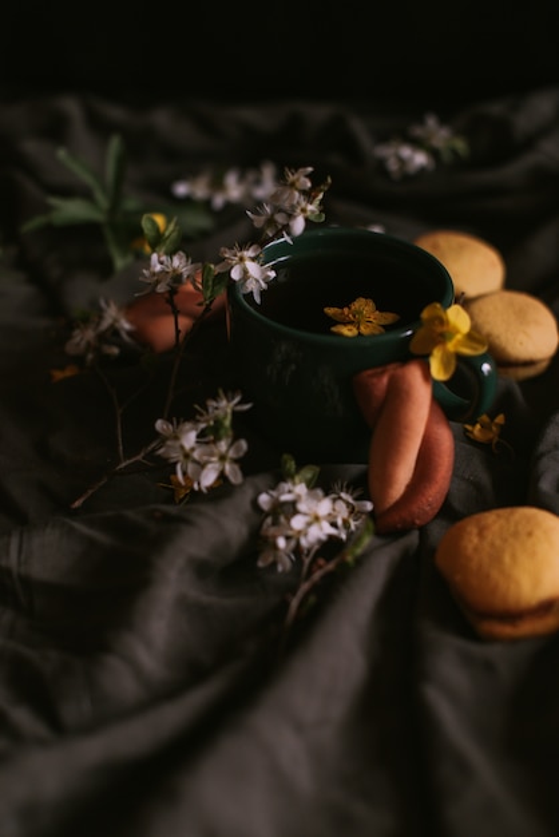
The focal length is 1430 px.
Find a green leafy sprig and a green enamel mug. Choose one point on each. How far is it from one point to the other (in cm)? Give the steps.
Green leafy sprig: at (113, 206), depth: about 71.6 cm
Green enamel mug: at (326, 359), depth: about 51.4 cm
Difference across the image: about 13.2 cm
Depth difference = 71.6 - 51.4 = 20.2 cm
Straight-line distance = sqrt(difference across the image^2 + depth difference^2) = sqrt(13.2^2 + 20.2^2) = 24.1 cm
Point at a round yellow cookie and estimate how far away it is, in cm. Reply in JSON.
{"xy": [466, 261], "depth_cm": 64.3}
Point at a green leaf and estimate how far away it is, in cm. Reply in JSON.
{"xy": [115, 171], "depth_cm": 71.9}
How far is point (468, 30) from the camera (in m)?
0.798
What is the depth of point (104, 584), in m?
0.509
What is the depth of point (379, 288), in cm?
55.9
